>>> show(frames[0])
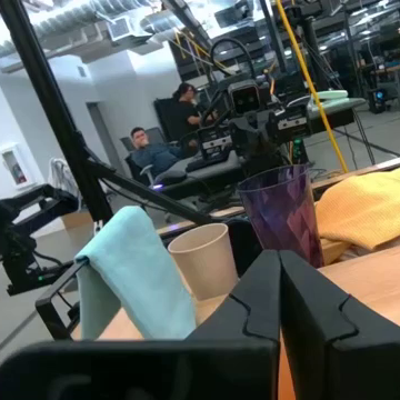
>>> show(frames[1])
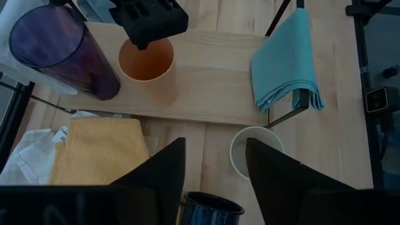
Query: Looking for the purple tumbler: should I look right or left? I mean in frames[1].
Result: left
